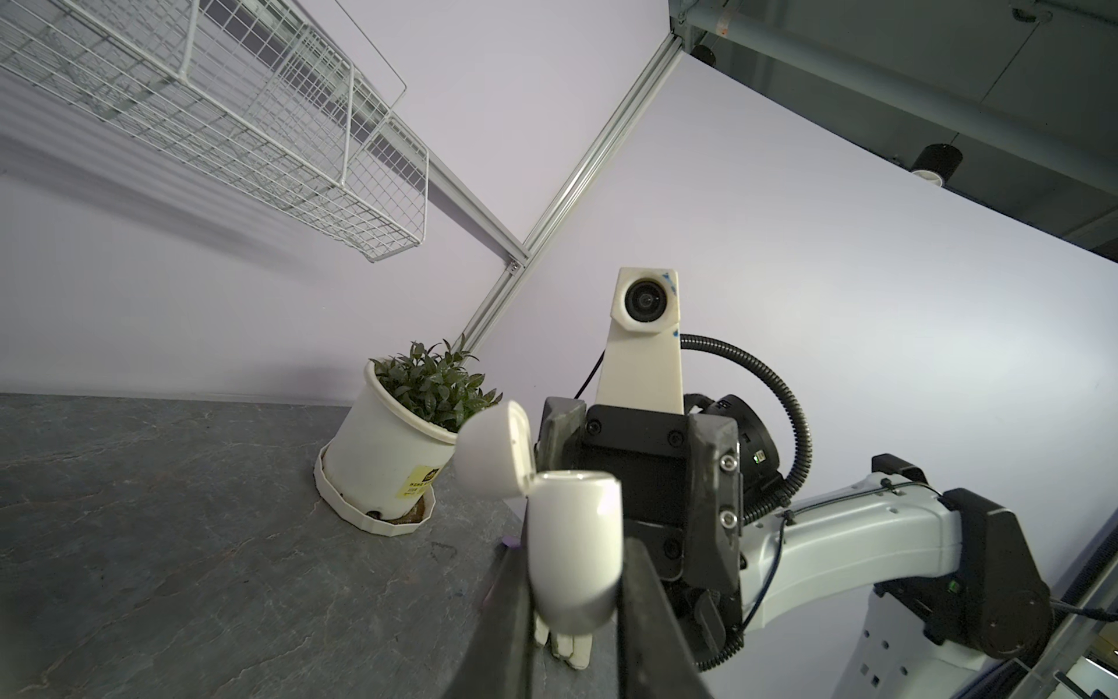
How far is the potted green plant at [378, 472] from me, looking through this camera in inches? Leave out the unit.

18.4

